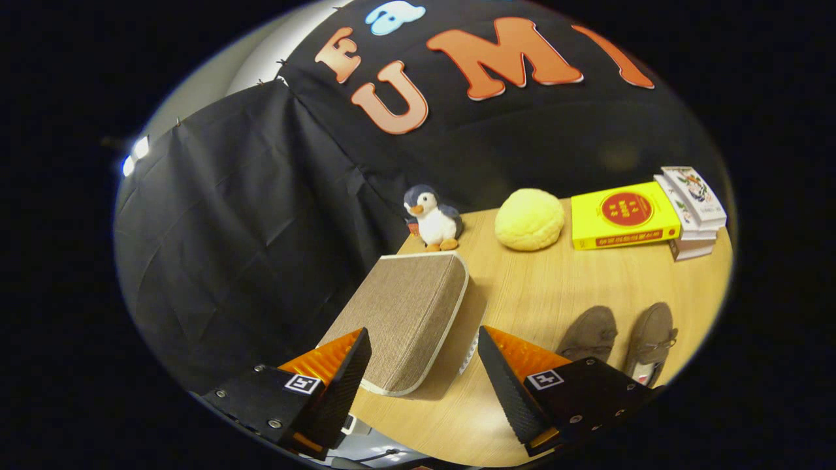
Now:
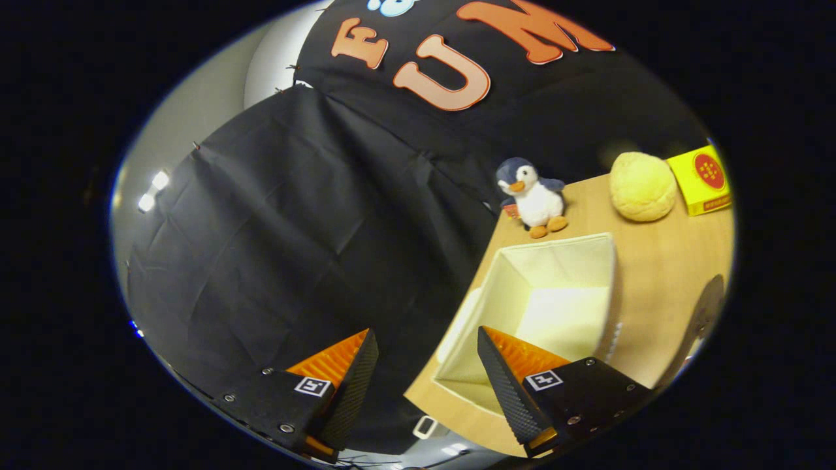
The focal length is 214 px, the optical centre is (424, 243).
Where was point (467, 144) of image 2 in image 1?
[398, 164]
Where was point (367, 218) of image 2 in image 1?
[297, 217]
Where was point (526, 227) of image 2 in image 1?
[425, 244]
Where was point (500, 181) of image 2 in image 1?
[405, 203]
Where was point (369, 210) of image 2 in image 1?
[300, 211]
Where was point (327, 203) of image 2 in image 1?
[266, 198]
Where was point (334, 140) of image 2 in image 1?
[287, 141]
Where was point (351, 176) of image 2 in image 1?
[292, 177]
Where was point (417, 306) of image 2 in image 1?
[328, 303]
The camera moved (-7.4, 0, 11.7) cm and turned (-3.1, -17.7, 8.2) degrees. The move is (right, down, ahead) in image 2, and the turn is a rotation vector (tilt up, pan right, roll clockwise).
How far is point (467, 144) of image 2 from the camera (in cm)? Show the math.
Match in image 1: (398, 164)
Lens distortion: too large to triangulate
Depth ≈ 73.3 cm
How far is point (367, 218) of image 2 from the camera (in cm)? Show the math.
Match in image 1: (297, 217)
Lens distortion: too large to triangulate
Depth ≈ 82.3 cm
